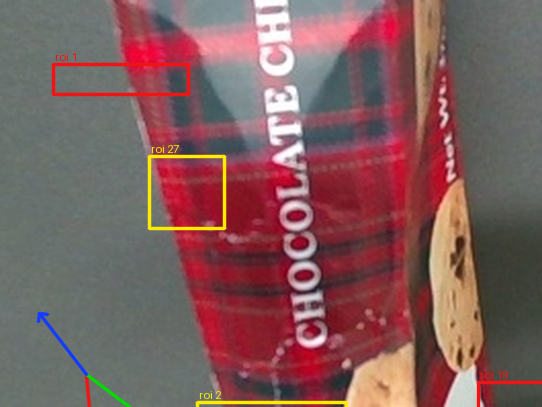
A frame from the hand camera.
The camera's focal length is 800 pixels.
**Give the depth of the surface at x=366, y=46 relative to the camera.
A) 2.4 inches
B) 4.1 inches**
B)

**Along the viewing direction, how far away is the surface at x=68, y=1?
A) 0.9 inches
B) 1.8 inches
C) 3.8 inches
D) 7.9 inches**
D)

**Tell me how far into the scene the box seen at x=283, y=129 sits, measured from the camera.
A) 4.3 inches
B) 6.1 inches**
A)

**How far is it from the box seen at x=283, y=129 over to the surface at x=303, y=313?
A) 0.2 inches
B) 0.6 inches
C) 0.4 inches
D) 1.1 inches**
D)

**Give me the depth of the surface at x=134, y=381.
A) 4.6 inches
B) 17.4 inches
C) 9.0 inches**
C)

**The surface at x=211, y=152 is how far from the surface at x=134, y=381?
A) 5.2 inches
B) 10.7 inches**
A)

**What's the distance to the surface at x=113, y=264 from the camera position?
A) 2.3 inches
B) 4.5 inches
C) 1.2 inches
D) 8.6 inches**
D)

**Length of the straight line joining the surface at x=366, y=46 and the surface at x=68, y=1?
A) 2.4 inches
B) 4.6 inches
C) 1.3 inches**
B)

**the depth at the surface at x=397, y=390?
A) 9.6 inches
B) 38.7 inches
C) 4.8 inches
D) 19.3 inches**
C)

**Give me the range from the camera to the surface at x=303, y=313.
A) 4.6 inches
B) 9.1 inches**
A)

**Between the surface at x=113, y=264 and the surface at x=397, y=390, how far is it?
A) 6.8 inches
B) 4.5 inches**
B)

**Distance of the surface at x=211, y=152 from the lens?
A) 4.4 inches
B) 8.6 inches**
A)

